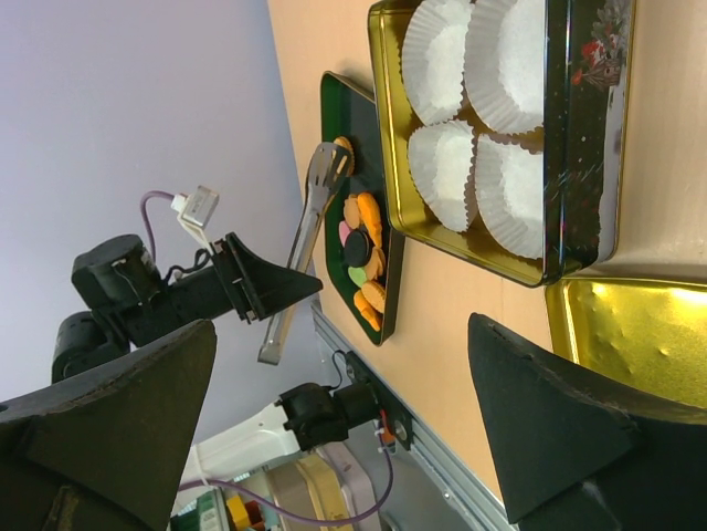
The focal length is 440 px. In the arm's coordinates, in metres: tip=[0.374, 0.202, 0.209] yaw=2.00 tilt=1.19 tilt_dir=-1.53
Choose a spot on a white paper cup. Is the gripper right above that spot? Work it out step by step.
White paper cup: pixel (504, 60)
Where the gripper would land: (684, 231)
Offset right in the picture ≈ -0.122 m
Offset up in the picture ≈ 0.069 m
Picture right, in the arm's axes = (cos(yaw), sin(yaw)) = (cos(2.00), sin(2.00)) = (-0.416, 0.909)
Picture up, in the arm's axes = (-sin(yaw), cos(yaw)) = (-0.909, -0.416)
Move = offset right * picture right + offset up * picture up = -0.122 * (-0.416, 0.909) + 0.069 * (-0.909, -0.416) = (-0.012, -0.140) m
Goal = tip + move = (0.374, 0.202) + (-0.012, -0.140) = (0.362, 0.062) m
Distance to move = sqrt((-0.012)^2 + (-0.140)^2) = 0.141 m
Lined up (within 0.02 m)? 0.141 >= 0.02, so no
